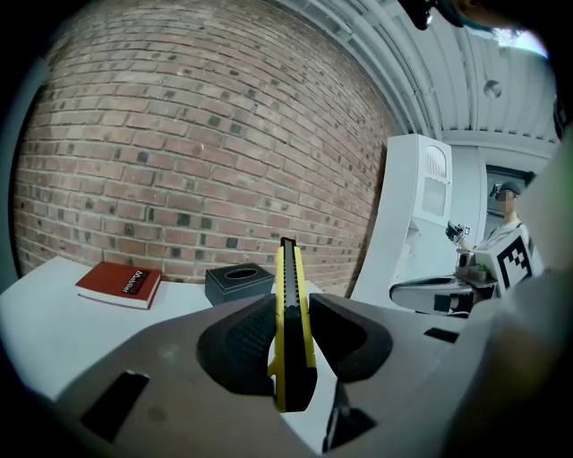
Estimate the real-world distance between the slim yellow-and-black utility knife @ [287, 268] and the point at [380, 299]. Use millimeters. 1014 millimeters
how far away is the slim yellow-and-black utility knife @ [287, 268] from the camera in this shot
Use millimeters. 128 millimeters
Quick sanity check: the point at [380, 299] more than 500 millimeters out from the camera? yep
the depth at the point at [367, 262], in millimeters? 908 millimeters
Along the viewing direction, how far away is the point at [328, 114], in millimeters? 569 millimeters
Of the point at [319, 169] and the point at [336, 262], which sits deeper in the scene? the point at [336, 262]
